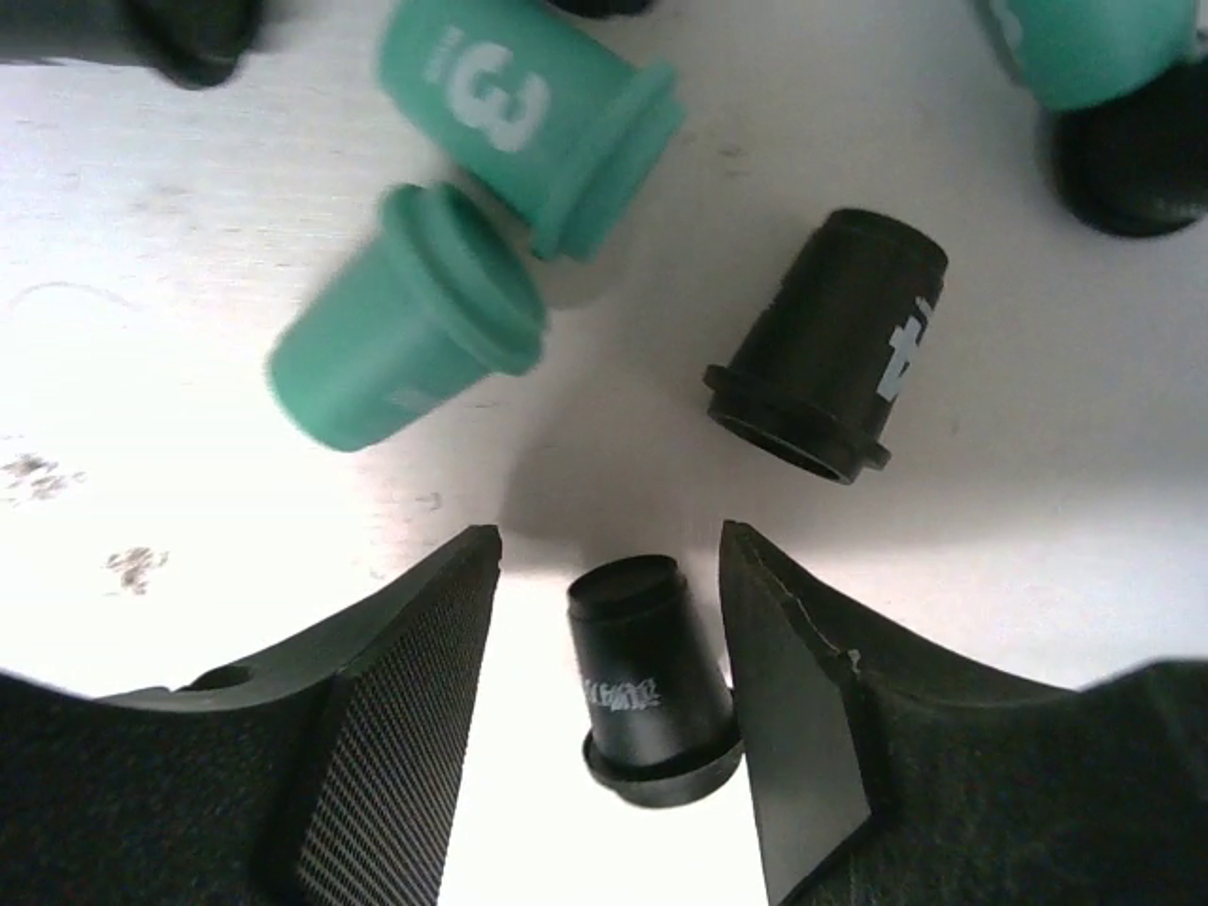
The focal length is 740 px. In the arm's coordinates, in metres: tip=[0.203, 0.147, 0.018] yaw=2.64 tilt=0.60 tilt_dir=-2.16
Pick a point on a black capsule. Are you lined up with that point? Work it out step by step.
Black capsule: pixel (650, 680)
Going straight down, the gripper lands at: (580, 524)
Error right in the image ≈ 0.011 m
Error up in the image ≈ -0.019 m
Image right, in the arm's axes = (cos(yaw), sin(yaw)) = (cos(2.64), sin(2.64)) = (-0.877, 0.481)
Image up, in the arm's axes = (-sin(yaw), cos(yaw)) = (-0.481, -0.877)
Move = error right × image right + error up × image up = 0.011 × (-0.877, 0.481) + (-0.019) × (-0.481, -0.877) = (-0.001, 0.022) m
Target = tip + move = (0.203, 0.147) + (-0.001, 0.022) = (0.202, 0.169) m
Length of the move = √((-0.001)² + 0.022²) = 0.022 m
Lined up (within 0.02 m)? 0.022 ≥ 0.02, so no
